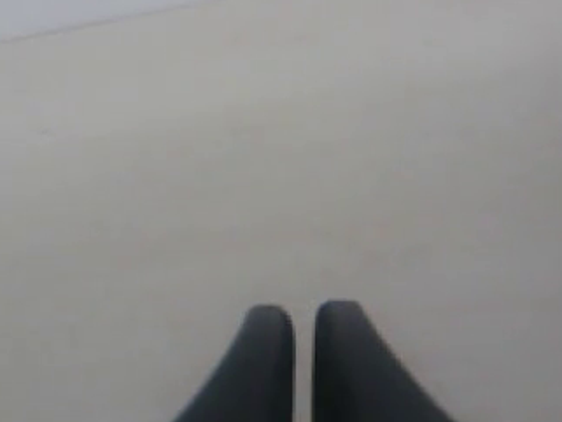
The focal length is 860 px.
nearer the camera, the surface at (272, 412) or the surface at (505, 359):
The surface at (272, 412).
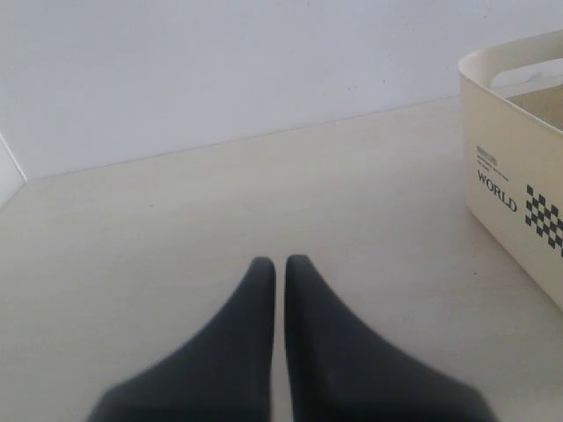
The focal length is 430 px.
nearer the camera, the surface at (233, 200) or the surface at (351, 330):
The surface at (351, 330).
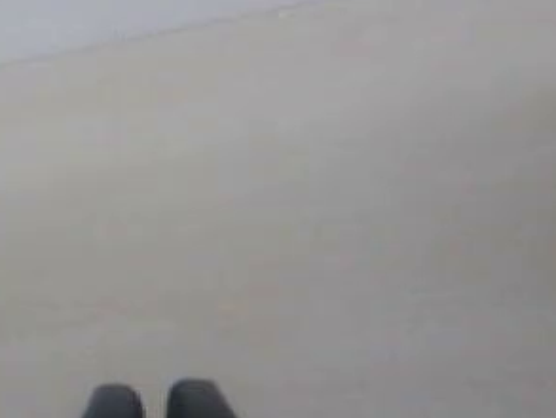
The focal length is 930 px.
nearer the camera, the surface at (129, 369) or the surface at (23, 213):
The surface at (129, 369).
